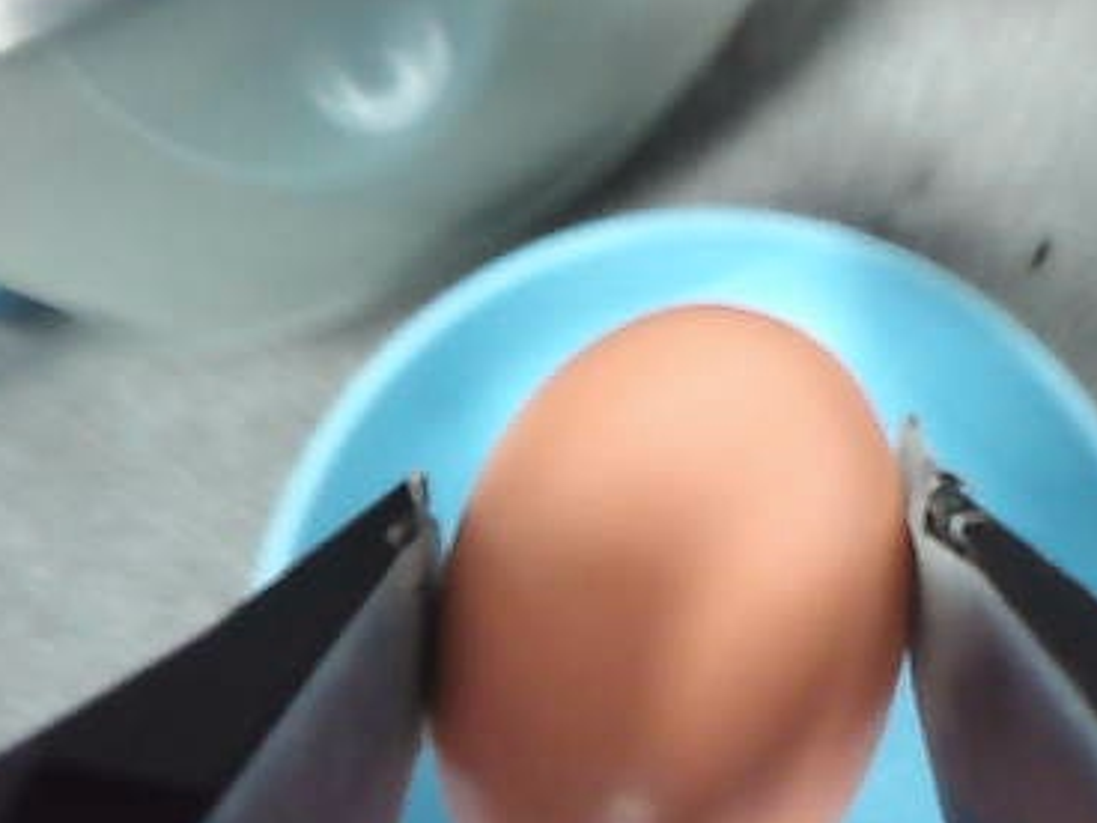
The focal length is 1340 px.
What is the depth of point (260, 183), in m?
0.157
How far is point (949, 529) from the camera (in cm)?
11.7
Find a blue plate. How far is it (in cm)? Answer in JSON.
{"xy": [931, 347], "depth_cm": 19.0}
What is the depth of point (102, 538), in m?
0.243
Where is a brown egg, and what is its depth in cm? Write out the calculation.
Location: (672, 627)
Endpoints: (442, 609), (903, 647)
Span in pixels = √((903 - 442)² + (647 - 609)²) = 463 px
Physical span ≈ 3.9 cm
Distance = focal length · physical span / span in pixels = 1340 · 3.9 / 463 = 11.3 cm
